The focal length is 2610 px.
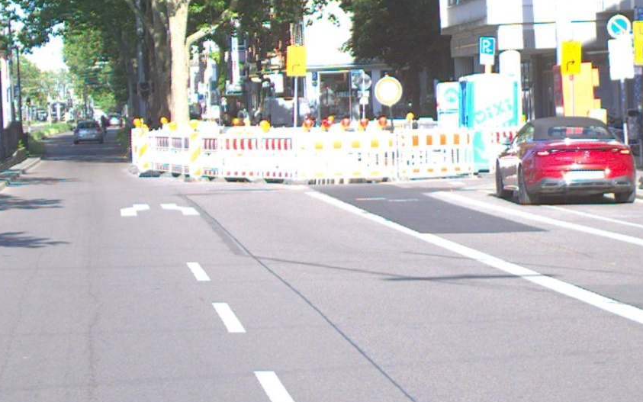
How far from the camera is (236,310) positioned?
21023mm

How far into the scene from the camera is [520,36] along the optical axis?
73.8 metres

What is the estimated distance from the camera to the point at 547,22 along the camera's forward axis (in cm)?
7339

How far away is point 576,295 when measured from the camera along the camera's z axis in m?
22.6

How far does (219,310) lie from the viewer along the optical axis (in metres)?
21.0
